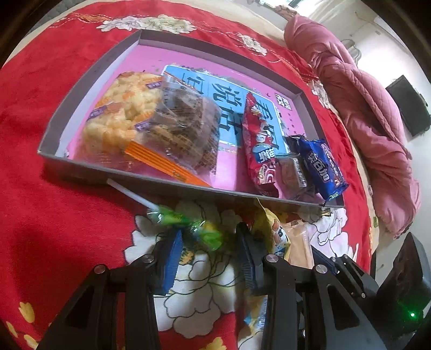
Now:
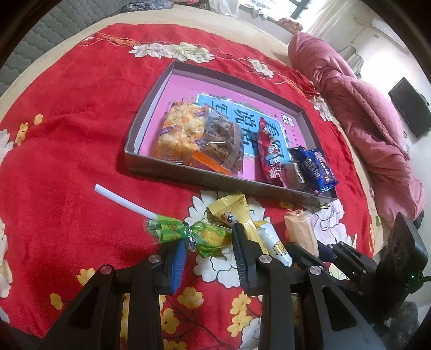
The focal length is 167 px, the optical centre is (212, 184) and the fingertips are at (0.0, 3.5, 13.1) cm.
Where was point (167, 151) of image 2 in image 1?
[95, 145]
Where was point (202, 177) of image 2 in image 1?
[150, 186]
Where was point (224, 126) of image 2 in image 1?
[187, 101]
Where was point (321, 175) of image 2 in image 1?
[330, 178]
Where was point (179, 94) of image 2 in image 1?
[141, 66]
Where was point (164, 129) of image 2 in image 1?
[95, 110]
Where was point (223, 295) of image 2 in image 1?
[184, 346]
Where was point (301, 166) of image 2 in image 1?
[303, 163]
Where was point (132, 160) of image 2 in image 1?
[50, 165]
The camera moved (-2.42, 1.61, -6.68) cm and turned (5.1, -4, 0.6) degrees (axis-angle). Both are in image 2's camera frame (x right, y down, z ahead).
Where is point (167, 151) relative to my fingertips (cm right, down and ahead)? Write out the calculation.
Match in image 1: (95, 145)
Lens distortion: too large to triangulate
Depth by eye ≈ 15.8 cm
Right of the camera ≈ -4.5 cm
Down from the camera ≈ -3.2 cm
Offset = (right, down, depth) − fingertips = (-4.5, -3.2, 15.8) − (0.0, 3.5, 13.1) = (-4.5, -6.7, 2.7) cm
Between the fingers? no
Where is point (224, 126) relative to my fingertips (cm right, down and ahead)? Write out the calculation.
Match in image 1: (187, 101)
Lens distortion: too large to triangulate
Depth by eye ≈ 17.6 cm
Right of the camera ≈ 1.4 cm
Down from the camera ≈ -6.3 cm
Offset = (right, down, depth) − fingertips = (1.4, -6.3, 17.6) − (0.0, 3.5, 13.1) = (1.4, -9.8, 4.5) cm
Between the fingers? no
